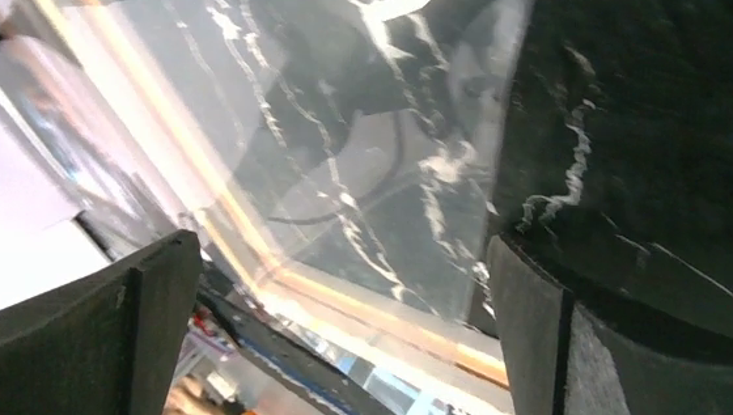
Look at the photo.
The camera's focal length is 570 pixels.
Estimate the distance from the camera to the surface at column 465, row 237.
Answer:
16.4 centimeters.
How much farther off is the surface at column 87, row 190 than the surface at column 142, row 83?
Answer:
31.6 centimeters.
Please tell me the depth of the surface at column 20, row 185 as seen from the camera.
Answer:
79.6 centimeters.
How far does the surface at column 716, row 79 lie from the point of view of this shot?
Answer:
8.4 centimeters.
The surface at column 20, row 185 and the surface at column 142, row 83: distance?
Answer:
66.4 centimeters.
What's the depth of the surface at column 75, row 396 in this frame?
Answer:
8.6 centimeters.
Find the distance between the surface at column 329, row 58 and the camera.
Answer:
14.7 centimeters.
